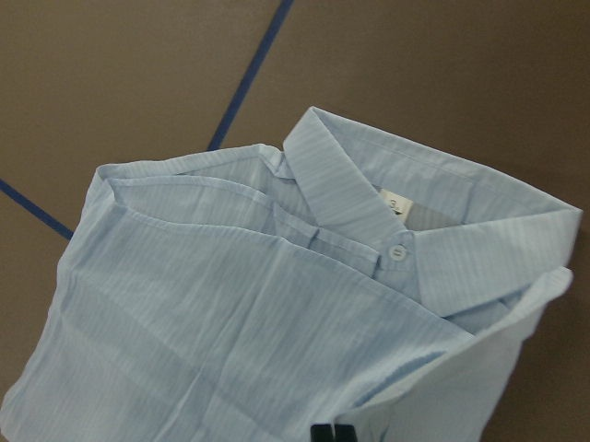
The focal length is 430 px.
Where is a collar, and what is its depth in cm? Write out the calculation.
Location: (514, 232)
Endpoints: (286, 163), (540, 274)
Span in the image = √((540 − 286)² + (274 − 163)²) = 277 px
Physical span ≈ 19.5 cm
Distance from the camera = focal length × physical span ÷ span in the image = 430 × 19.5 ÷ 277 = 30.3 cm
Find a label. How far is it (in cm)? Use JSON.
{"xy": [400, 204], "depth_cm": 31.1}
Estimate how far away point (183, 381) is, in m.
0.35
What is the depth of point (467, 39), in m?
0.31
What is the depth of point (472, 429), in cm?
26.2
